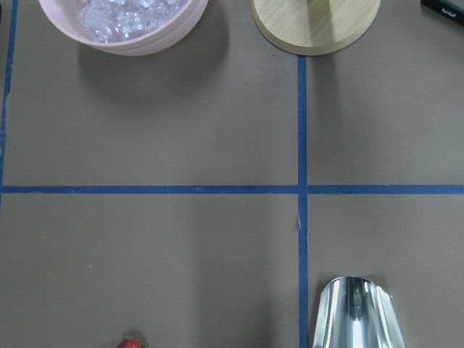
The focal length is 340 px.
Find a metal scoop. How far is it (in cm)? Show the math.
Location: (357, 317)
Edges: (318, 312), (394, 312)
Apparent size = 394 - 318 = 76 px
Actual size ≈ 7.6 cm
Depth = focal length · actual size / apparent size = 340 · 7.6 / 76 = 34.0 cm
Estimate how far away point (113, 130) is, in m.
0.429
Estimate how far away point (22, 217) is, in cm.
44.0
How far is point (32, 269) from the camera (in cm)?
43.1
